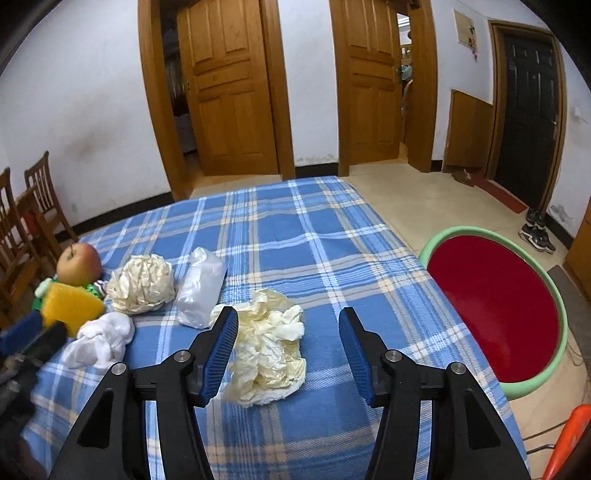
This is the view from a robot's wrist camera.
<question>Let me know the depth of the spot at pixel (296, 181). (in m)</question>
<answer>0.377 m.</answer>
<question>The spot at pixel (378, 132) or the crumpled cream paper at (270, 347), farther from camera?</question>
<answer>The spot at pixel (378, 132).</answer>
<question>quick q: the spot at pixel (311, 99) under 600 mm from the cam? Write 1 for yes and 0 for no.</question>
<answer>0</answer>
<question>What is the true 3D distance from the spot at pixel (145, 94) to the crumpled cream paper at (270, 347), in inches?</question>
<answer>69.8 in.</answer>
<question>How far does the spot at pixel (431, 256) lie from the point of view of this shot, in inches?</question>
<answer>9.6 in.</answer>
